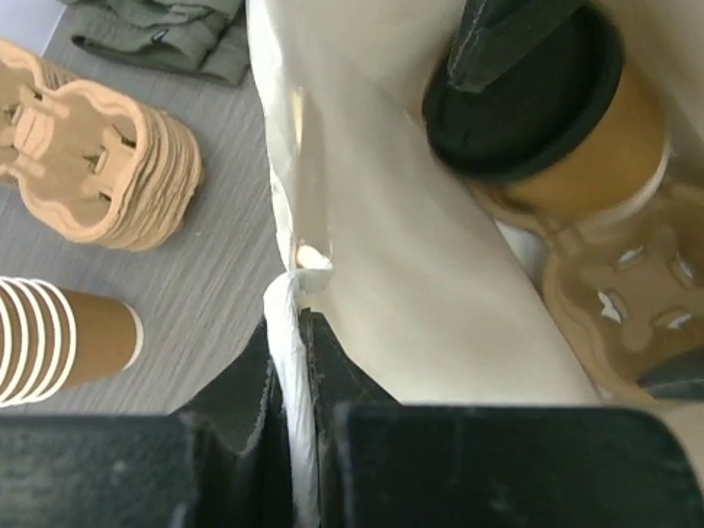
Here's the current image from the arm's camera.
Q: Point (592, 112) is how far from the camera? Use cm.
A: Point (592, 112) sits about 22.9 centimeters away.
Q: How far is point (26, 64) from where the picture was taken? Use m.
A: Looks like 0.406 meters.
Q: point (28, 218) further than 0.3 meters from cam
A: Yes.
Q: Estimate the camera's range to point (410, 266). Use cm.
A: Roughly 23.3 centimeters.
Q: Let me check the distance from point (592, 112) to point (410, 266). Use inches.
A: Around 3.7 inches.
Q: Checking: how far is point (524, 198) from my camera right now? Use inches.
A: That's 10.9 inches.
